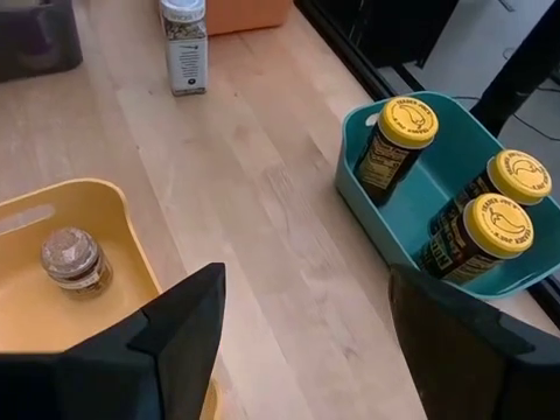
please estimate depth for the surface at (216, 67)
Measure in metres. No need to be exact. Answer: Estimated at 0.48 metres.
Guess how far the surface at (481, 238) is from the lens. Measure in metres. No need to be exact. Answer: I'd estimate 0.27 metres.
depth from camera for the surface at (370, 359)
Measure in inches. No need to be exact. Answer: 13 inches from the camera.
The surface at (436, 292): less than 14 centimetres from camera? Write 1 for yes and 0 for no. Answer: 1
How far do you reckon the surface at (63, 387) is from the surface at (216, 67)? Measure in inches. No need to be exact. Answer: Looks like 19 inches.
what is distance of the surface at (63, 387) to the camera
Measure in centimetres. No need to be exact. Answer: Roughly 4 centimetres.
